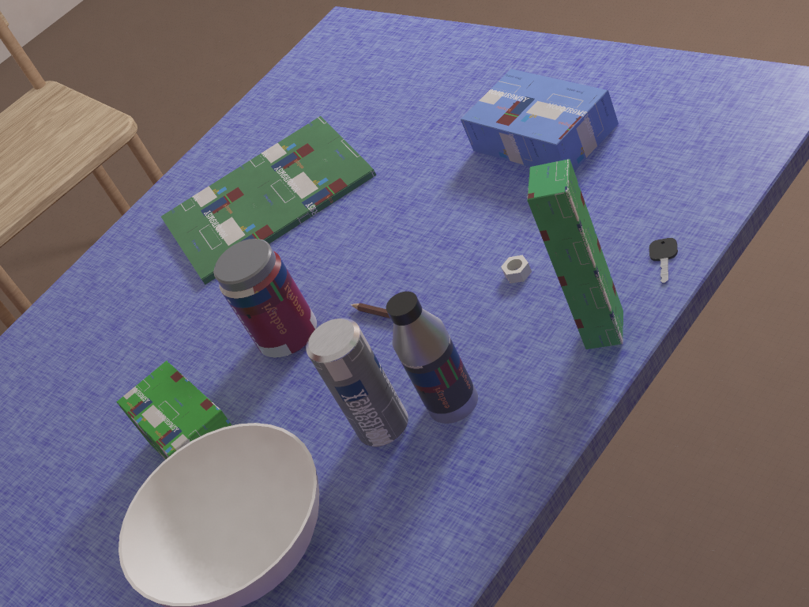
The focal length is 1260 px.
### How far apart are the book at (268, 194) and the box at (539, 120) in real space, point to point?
0.36 meters

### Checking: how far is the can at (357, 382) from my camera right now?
1.15 meters

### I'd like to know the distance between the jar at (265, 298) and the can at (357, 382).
0.19 meters

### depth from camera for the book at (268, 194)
1.56 meters

